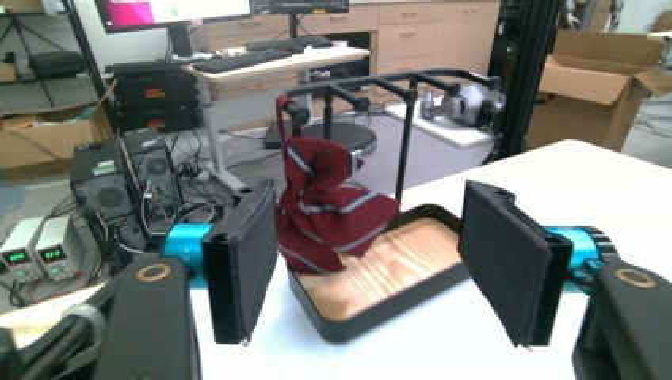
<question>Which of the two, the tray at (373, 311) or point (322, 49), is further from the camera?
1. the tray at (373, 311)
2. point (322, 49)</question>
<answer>2.</answer>
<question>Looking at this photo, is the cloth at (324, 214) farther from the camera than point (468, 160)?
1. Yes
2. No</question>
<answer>2.</answer>
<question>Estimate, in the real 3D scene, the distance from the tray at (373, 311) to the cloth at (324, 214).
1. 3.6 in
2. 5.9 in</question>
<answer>1.</answer>
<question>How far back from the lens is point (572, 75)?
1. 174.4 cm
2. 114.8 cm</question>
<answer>1.</answer>
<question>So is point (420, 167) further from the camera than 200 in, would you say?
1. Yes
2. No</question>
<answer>2.</answer>
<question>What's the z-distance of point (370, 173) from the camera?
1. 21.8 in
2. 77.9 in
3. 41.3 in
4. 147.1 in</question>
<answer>2.</answer>
